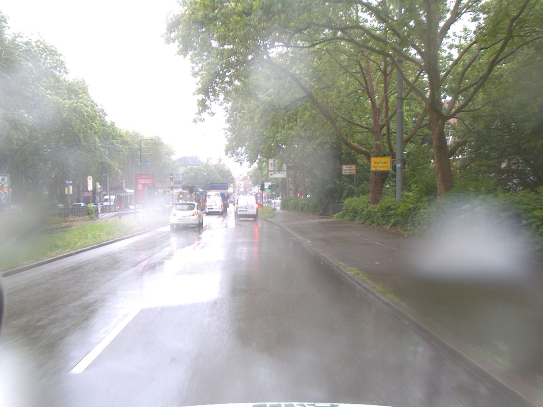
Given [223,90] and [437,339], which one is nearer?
[437,339]

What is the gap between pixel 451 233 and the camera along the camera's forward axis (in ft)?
56.6

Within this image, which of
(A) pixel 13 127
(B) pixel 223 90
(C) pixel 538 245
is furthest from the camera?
(A) pixel 13 127

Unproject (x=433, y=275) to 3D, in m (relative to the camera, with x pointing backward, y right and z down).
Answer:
(-10.42, 3.07, 1.30)

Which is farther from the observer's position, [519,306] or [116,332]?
[519,306]

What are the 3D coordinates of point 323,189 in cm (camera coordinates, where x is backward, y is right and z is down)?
(-4526, 430, -114)

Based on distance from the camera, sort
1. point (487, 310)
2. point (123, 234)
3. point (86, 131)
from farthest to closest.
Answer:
point (86, 131) > point (123, 234) > point (487, 310)

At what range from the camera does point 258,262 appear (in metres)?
56.4

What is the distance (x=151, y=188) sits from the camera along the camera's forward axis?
35828 millimetres

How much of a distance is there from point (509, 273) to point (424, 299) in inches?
123

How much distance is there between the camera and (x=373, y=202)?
3075 centimetres

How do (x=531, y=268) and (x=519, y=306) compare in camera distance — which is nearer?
(x=519, y=306)

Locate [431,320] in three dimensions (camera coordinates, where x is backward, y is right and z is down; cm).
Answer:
(-673, 196, 137)

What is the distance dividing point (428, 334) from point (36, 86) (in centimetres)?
5708

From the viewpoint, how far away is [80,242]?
1797 cm

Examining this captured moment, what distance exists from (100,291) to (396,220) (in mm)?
17287

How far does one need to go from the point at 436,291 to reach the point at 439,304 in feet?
3.29

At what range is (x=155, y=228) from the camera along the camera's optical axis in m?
29.2

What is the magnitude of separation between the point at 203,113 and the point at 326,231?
924cm

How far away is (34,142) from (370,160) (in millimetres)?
50570

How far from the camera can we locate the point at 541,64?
693 inches

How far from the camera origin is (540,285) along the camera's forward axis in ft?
28.8

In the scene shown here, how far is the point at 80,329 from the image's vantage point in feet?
21.4
